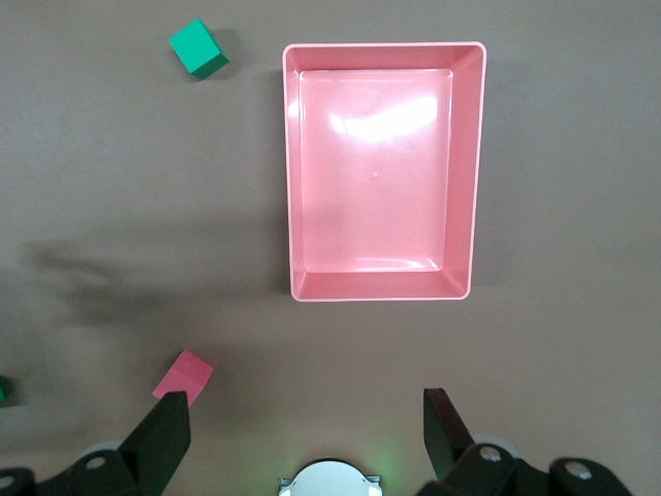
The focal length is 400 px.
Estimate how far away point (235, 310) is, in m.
0.650
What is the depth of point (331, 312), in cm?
65.1
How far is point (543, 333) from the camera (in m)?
0.659
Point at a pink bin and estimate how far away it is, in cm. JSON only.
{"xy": [472, 165], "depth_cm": 50.8}
